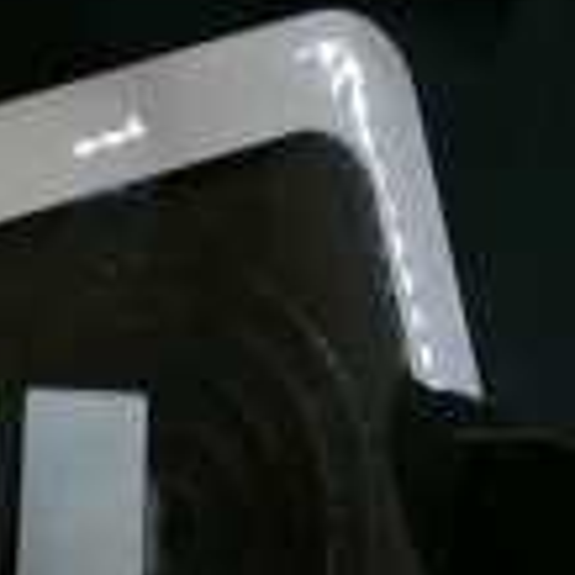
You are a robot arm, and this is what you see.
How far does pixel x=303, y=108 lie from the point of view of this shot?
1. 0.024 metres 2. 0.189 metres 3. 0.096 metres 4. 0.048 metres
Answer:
2
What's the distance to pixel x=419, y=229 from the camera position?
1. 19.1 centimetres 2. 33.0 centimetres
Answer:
1
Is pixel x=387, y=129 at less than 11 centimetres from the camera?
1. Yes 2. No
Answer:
2
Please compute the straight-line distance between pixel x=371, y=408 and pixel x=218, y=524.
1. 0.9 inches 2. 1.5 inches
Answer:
2
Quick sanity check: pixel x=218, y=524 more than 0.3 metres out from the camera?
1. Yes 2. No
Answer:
2
